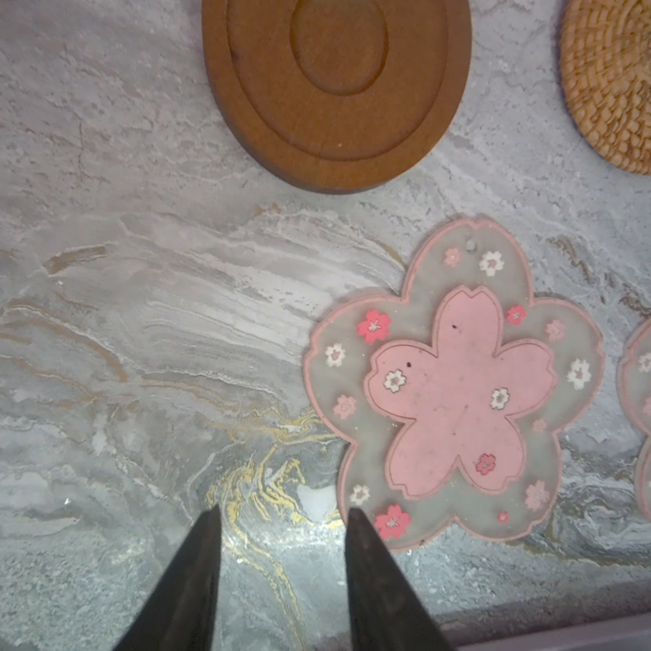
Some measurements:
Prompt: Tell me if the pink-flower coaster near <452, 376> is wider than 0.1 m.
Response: Yes.

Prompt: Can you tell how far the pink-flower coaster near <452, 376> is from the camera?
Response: 17.7 cm.

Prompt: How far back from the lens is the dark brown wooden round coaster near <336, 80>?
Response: 14.7 cm.

